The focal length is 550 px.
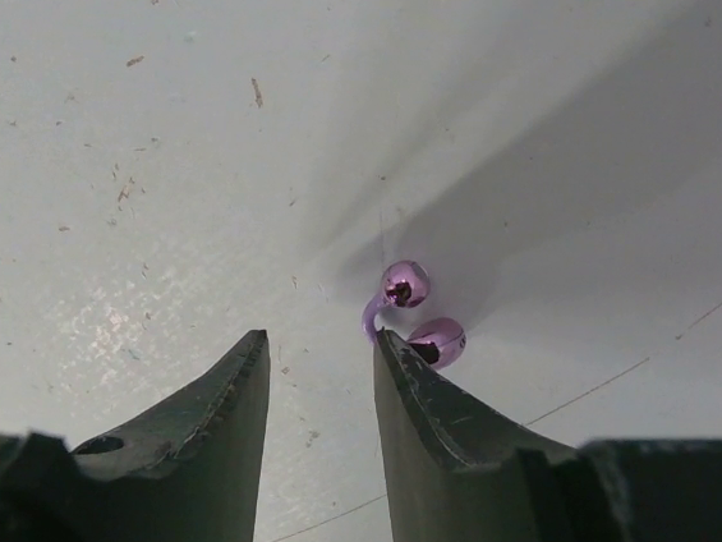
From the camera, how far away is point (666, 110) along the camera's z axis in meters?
0.125

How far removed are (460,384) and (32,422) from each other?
0.174m

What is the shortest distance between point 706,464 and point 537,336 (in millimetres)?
120

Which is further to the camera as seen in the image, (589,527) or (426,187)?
(426,187)

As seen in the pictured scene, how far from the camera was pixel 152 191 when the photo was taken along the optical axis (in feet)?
0.532

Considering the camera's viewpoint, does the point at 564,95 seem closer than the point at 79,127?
Yes

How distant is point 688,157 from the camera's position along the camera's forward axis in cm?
12.8

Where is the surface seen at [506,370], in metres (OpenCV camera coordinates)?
(0.040, 0.028, 0.156)

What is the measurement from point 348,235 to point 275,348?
0.046 metres

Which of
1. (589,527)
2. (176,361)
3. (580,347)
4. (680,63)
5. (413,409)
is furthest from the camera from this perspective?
(176,361)

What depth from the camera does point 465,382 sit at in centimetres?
16.1

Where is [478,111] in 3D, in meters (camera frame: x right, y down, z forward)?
(0.028, -0.038, 0.134)

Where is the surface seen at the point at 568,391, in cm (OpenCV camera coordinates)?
(5.6, 3.3, 15.4)

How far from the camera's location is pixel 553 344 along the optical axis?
151 mm

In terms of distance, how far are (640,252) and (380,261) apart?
0.211ft

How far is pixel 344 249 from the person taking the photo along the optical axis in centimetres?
15.5

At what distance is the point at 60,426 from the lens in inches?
8.29

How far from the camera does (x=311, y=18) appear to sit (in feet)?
0.442

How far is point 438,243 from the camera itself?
14.8cm

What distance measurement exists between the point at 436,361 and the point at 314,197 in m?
0.057

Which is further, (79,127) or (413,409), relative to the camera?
(79,127)

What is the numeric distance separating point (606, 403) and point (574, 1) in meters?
0.101

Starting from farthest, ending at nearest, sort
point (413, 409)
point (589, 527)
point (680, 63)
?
point (680, 63), point (413, 409), point (589, 527)
